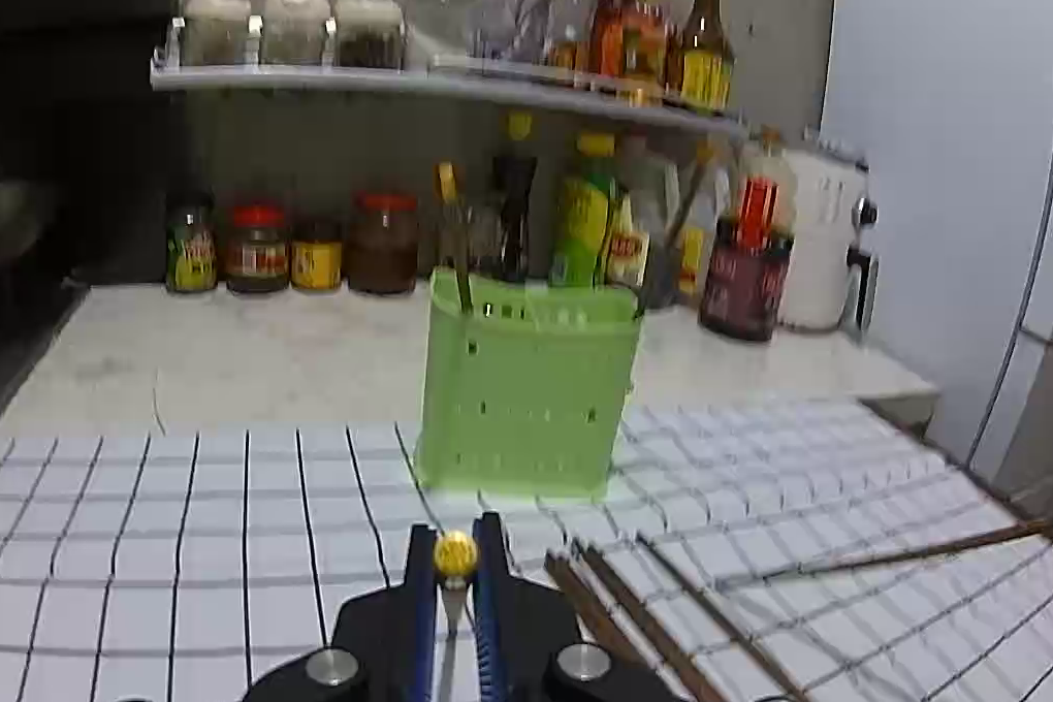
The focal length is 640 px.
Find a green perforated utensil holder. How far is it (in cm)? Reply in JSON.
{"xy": [527, 377], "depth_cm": 40.4}
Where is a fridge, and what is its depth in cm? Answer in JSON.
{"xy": [979, 227], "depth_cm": 67.1}
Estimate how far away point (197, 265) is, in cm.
76.2
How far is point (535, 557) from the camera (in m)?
0.377
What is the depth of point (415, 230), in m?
0.819
